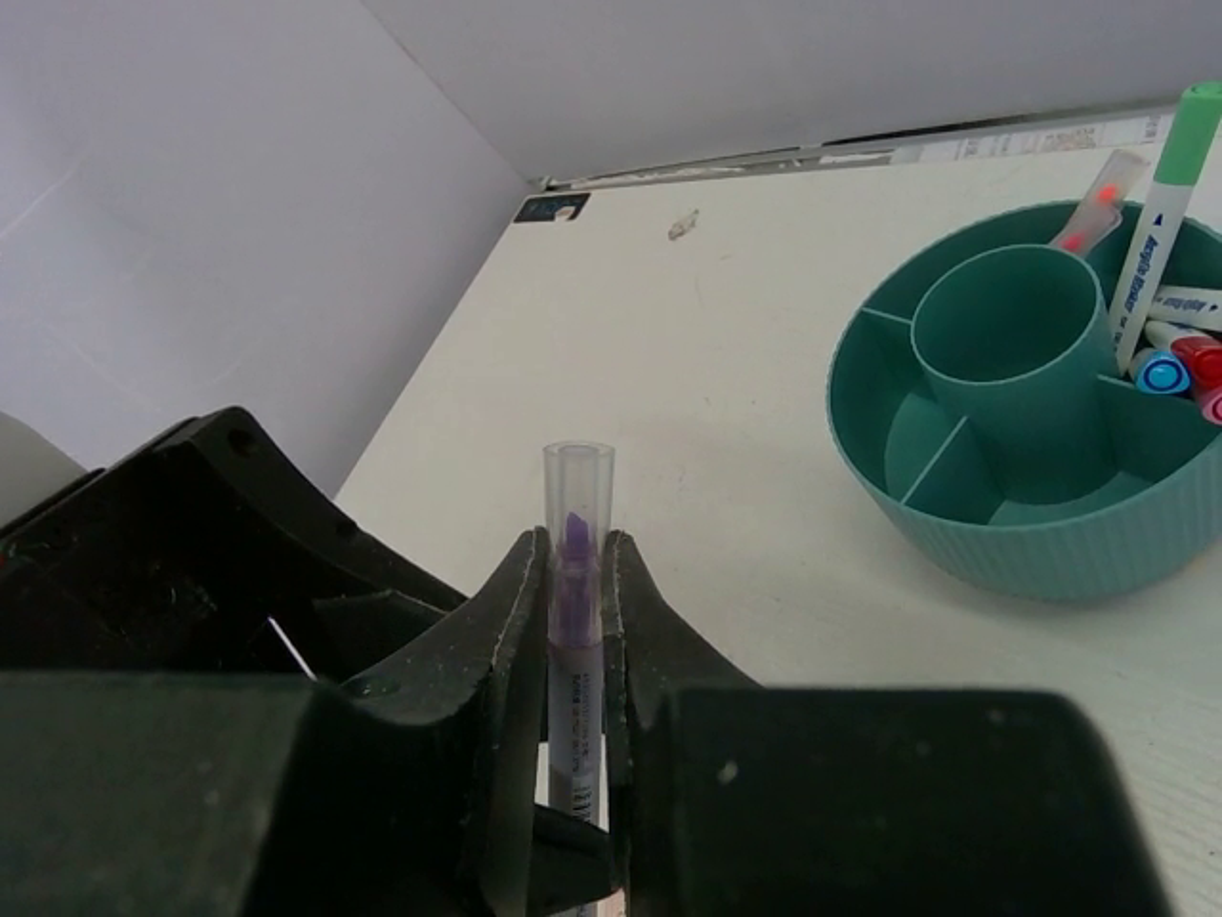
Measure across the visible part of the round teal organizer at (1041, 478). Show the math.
Physical size ≈ 16.3 cm
Edge pixels: (953, 234), (1089, 599)
Apparent size = sqrt((1089 - 953)^2 + (599 - 234)^2) = 390 px
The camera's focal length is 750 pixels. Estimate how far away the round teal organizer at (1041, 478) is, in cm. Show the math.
Depth = focal length * physical size / apparent size = 750 * 16.3 / 390 = 31.3 cm
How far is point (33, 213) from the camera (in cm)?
58.7
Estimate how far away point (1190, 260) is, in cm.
27.3
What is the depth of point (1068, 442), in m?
0.28
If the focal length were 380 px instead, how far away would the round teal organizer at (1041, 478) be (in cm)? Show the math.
Depth = focal length * physical size / apparent size = 380 * 16.3 / 390 = 15.9 cm
